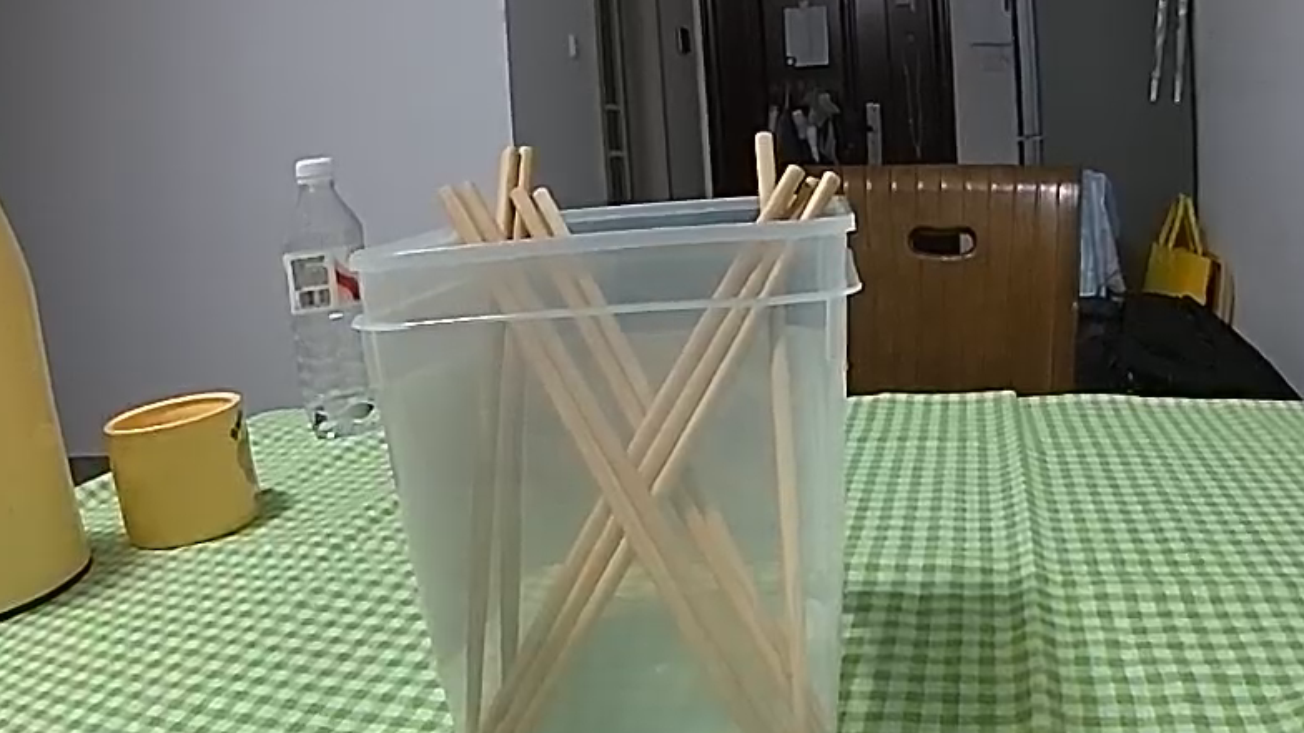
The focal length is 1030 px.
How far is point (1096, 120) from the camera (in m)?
2.829
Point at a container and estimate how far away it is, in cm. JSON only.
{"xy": [657, 366], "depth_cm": 27.5}
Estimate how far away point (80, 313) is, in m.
3.262
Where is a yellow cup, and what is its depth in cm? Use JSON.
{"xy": [177, 456], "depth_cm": 56.1}
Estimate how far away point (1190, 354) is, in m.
1.862
